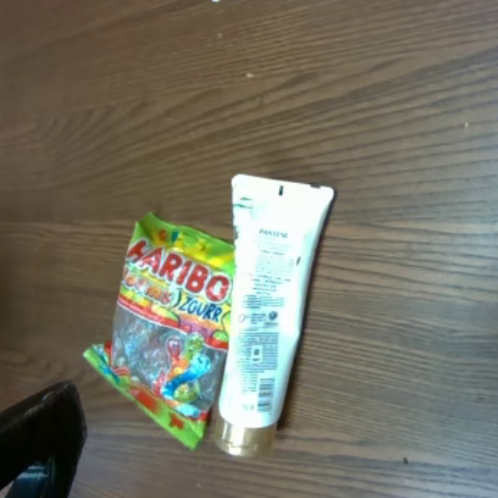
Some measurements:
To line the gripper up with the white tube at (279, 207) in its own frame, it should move 22 millimeters left and 57 millimeters down.
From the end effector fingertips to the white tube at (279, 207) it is 267 millimeters.
